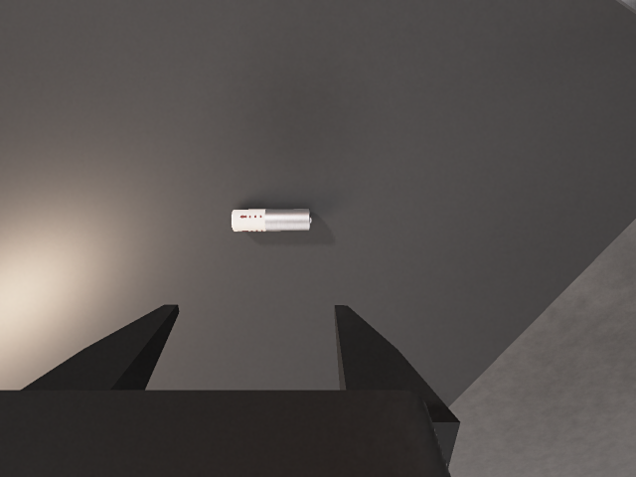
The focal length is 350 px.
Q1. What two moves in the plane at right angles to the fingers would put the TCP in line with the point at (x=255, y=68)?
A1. 0.9cm left; 8.7cm up

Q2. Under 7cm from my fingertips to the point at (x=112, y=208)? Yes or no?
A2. no

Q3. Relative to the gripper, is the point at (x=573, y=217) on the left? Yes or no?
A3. no

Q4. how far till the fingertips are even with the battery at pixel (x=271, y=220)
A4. ~9.6cm

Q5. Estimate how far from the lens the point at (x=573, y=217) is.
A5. ~24.3cm

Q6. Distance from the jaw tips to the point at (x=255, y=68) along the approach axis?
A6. ~10.2cm

